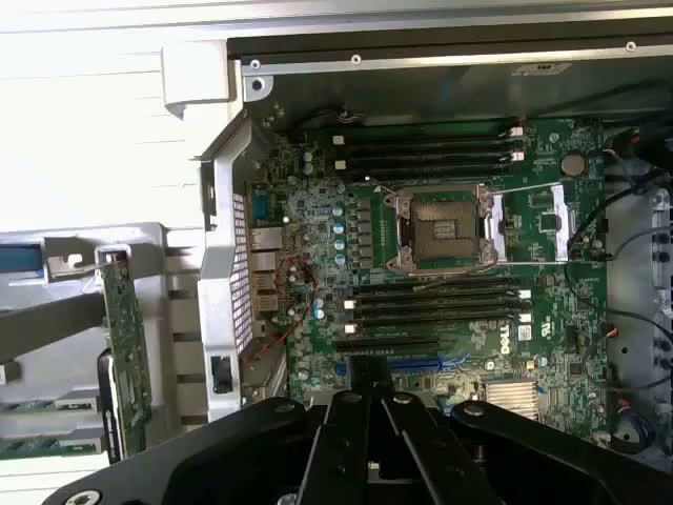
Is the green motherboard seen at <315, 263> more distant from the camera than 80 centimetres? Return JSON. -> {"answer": false}
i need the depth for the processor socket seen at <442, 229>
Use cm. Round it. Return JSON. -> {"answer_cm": 36}
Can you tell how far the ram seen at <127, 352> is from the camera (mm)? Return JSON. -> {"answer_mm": 325}
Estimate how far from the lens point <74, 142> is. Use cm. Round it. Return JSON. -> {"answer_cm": 38}
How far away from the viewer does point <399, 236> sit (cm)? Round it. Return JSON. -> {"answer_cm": 36}
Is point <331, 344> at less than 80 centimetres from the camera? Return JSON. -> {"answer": true}
